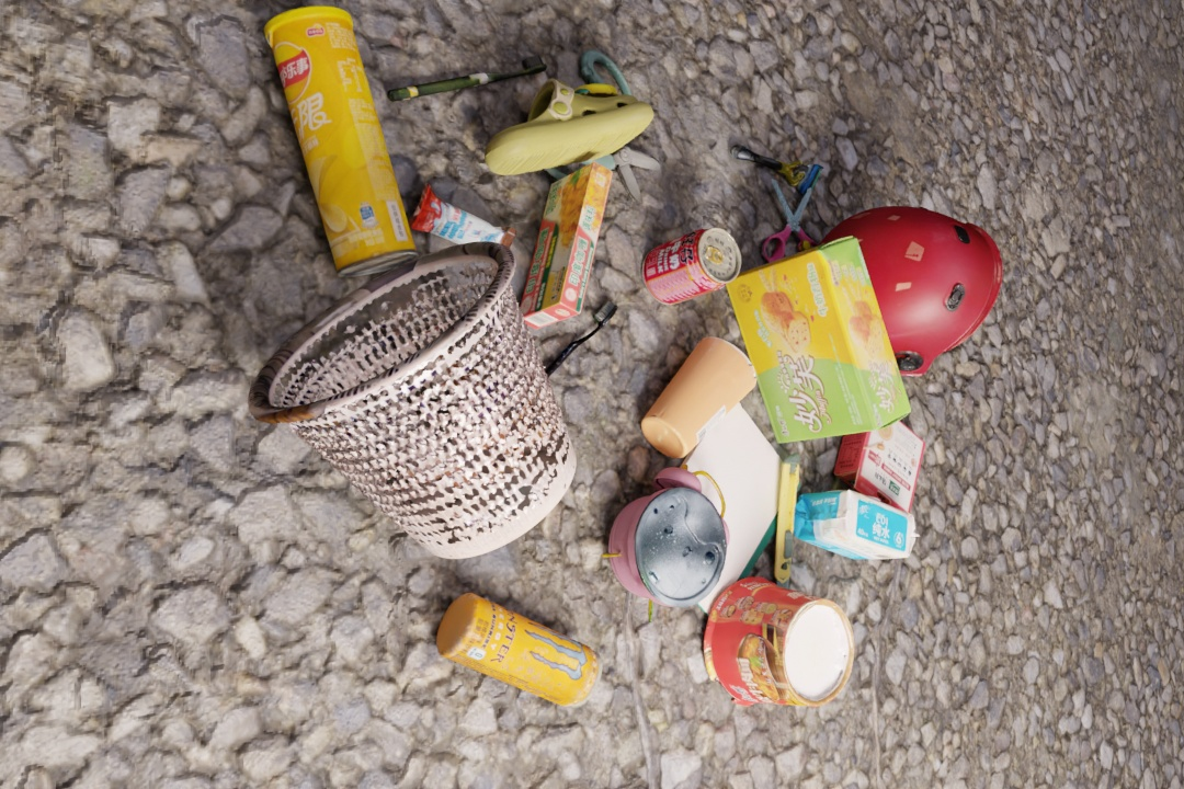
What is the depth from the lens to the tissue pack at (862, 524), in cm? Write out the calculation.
Edges: (795, 506), (913, 545)
Actual size across the view ≈ 14.7 cm
Apparent size = √((913 - 795)² + (545 - 506)²) = 124 px
Focal length ≈ 1010 px
Distance = focal length × actual size / apparent size = 1010 × 14.7 / 124 = 119.7 cm
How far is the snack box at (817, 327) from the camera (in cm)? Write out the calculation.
Edges: (792, 255), (849, 434)
Actual size across the view ≈ 21.4 cm
Apparent size = √((849 - 792)² + (434 - 255)²) = 188 px
Distance = focal length × actual size / apparent size = 1010 × 21.4 / 188 = 115.0 cm
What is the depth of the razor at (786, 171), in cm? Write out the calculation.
Edges: (731, 154), (820, 175)
Actual size across the view ≈ 11.3 cm
Apparent size = √((820 - 731)² + (175 - 154)²) = 91 px
Distance = focal length × actual size / apparent size = 1010 × 11.3 / 91 = 125.4 cm
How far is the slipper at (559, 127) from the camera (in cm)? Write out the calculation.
Edges: (486, 146), (654, 111)
Actual size across the view ≈ 16.6 cm
Apparent size = √((654 - 486)² + (146 - 111)²) = 172 px
Distance = focal length × actual size / apparent size = 1010 × 16.6 / 172 = 97.5 cm
